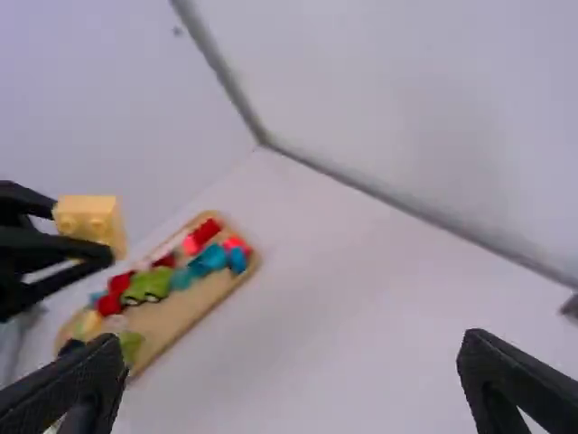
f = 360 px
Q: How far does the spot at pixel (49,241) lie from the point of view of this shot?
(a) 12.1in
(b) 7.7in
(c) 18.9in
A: (b)
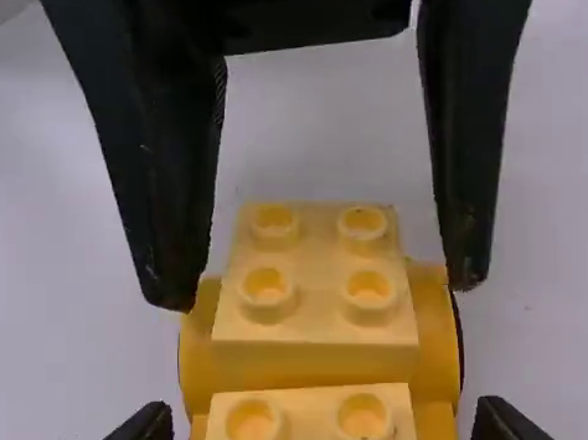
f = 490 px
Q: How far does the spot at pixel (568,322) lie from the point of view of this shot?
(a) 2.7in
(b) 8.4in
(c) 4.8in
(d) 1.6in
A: (c)
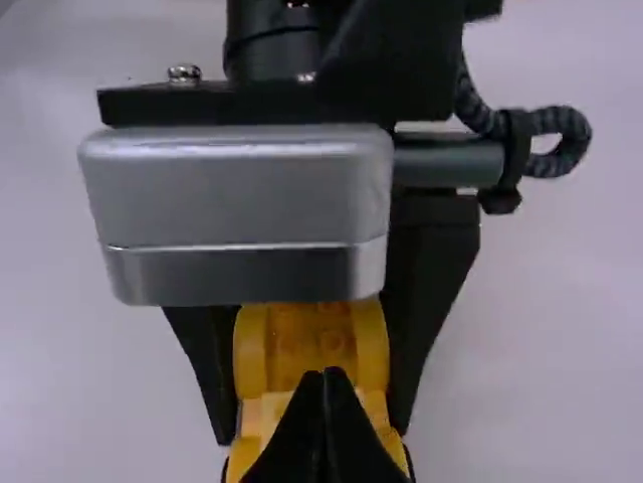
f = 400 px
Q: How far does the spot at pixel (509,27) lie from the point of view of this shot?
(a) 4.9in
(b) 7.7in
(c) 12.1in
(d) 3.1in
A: (c)
